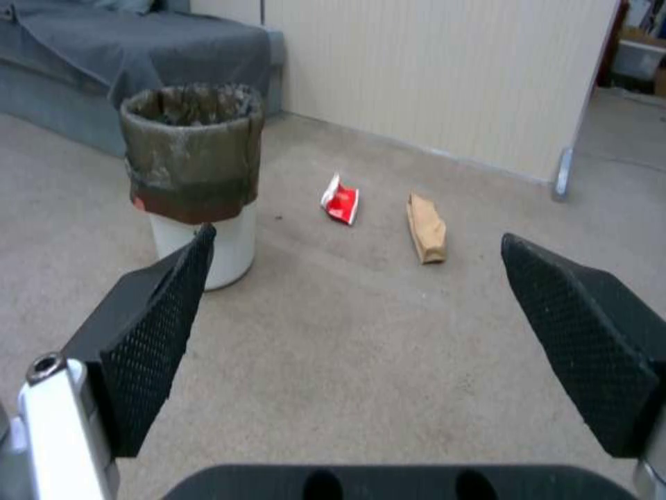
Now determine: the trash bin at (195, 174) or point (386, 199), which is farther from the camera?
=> Point (386, 199)
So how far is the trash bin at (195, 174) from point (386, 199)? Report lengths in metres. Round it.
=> 0.65 metres
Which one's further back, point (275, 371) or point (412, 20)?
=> Point (412, 20)
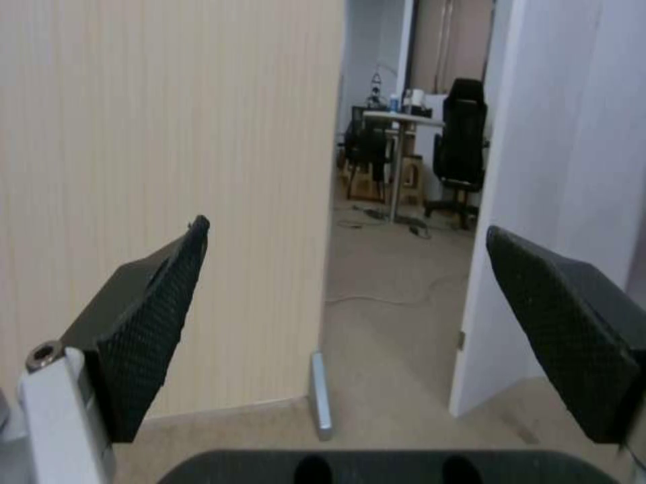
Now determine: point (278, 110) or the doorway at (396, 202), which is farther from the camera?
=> The doorway at (396, 202)
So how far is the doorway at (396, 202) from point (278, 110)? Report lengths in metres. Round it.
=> 2.68 metres
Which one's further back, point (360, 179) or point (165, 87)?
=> Point (360, 179)
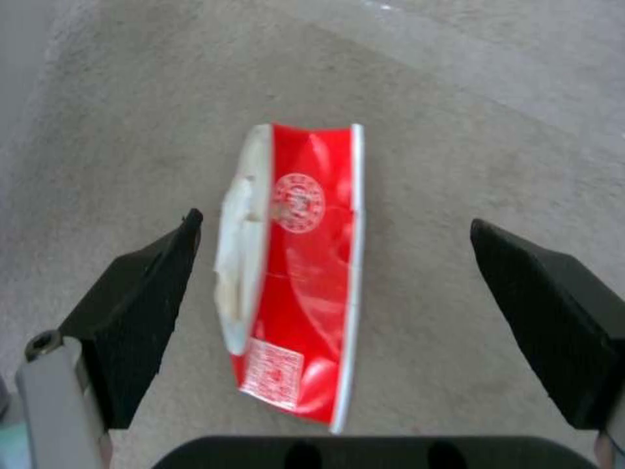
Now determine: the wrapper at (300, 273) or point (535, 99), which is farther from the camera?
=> Point (535, 99)
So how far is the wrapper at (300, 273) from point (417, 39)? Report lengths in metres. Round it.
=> 0.20 metres
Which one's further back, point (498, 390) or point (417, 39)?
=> Point (417, 39)
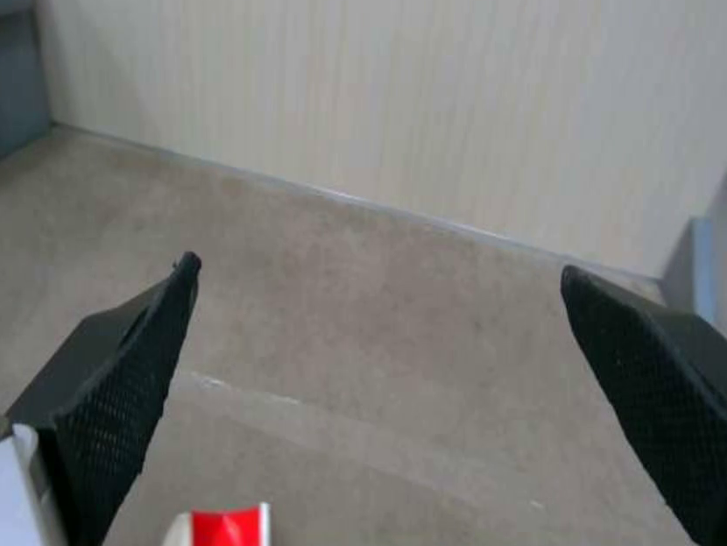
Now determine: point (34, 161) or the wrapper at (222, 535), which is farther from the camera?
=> Point (34, 161)
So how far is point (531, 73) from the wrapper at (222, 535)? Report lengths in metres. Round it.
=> 0.68 metres
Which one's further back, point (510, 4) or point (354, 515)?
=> Point (510, 4)
